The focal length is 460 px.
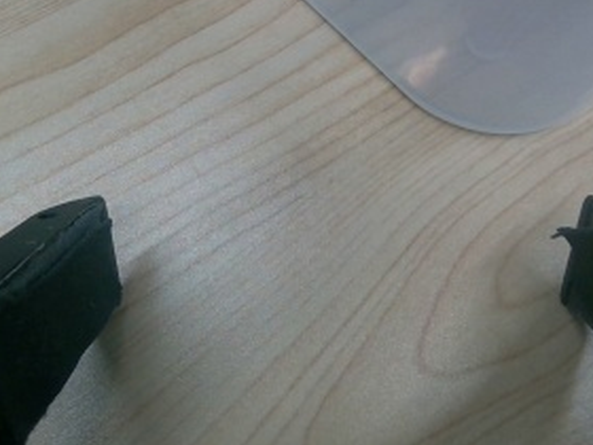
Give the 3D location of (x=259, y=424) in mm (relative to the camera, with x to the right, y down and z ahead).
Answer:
(-7, 39, 87)

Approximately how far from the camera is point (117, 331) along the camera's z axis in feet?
0.31

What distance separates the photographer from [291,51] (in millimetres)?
121

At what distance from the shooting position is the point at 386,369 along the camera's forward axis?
0.09m

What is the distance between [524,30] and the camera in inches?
4.79

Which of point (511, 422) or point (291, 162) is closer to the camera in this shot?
point (511, 422)

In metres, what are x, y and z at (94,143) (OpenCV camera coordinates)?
(-0.049, -0.019, 0.112)

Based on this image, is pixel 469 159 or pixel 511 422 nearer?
pixel 511 422

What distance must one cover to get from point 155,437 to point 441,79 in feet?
0.34

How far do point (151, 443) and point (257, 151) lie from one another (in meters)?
0.07

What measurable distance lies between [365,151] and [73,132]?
0.07 metres

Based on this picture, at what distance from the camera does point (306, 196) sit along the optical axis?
105 mm

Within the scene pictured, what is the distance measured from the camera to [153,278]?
9.9cm

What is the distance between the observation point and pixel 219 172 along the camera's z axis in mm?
108

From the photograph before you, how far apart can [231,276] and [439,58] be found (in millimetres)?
77

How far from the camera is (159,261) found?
0.10 meters

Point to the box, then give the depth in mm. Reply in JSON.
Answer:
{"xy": [494, 45], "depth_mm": 120}
